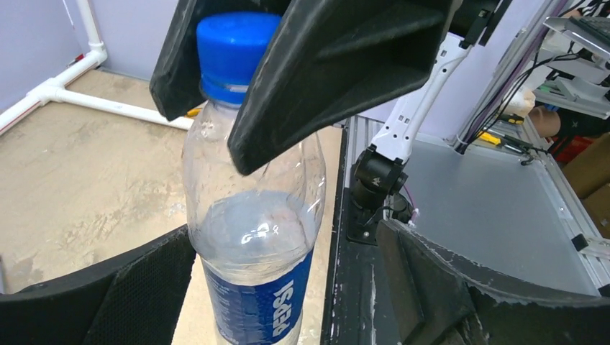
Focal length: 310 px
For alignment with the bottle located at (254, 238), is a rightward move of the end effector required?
nope

